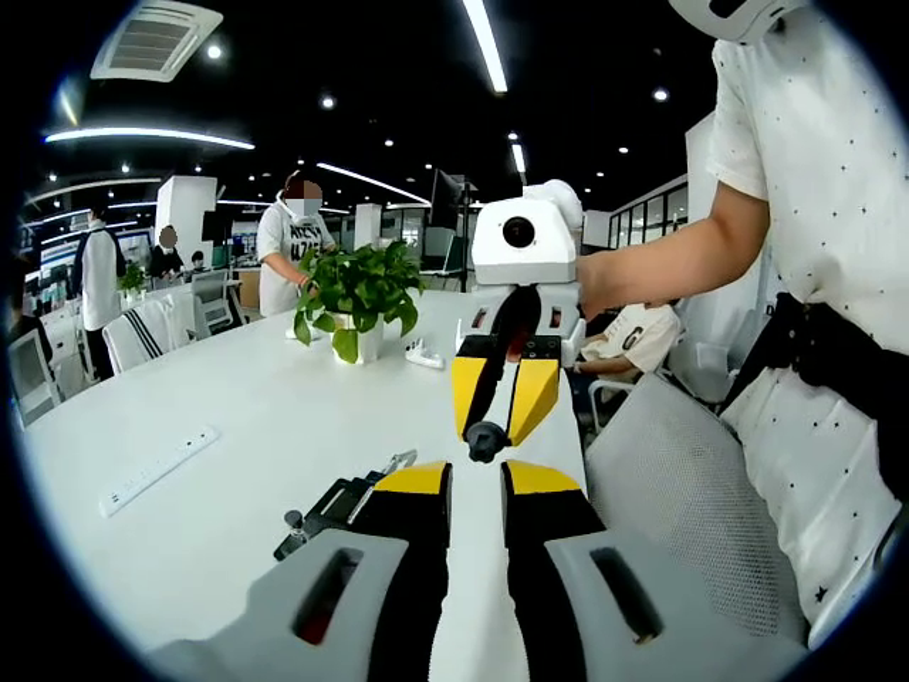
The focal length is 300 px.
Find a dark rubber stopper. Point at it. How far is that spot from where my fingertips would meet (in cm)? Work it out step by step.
Where the fingertips would meet: at (478, 474), depth ~ 11.6 cm
Dark rubber stopper: at (483, 442), depth ~ 13.0 cm
Ahead = object depth - fingertip depth = 13.0 - 11.6 = 1.4 cm
Right of the fingertips ~ 0.3 cm
Down from the fingertips ~ -0.9 cm
Distance = sqrt(ahead**2 + right**2 + down**2) = sqrt(1.4**2 + 0.3**2 + (-0.9)**2) = 1.7 cm
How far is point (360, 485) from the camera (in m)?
0.306
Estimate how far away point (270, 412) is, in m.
0.456
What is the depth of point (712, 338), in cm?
171.1
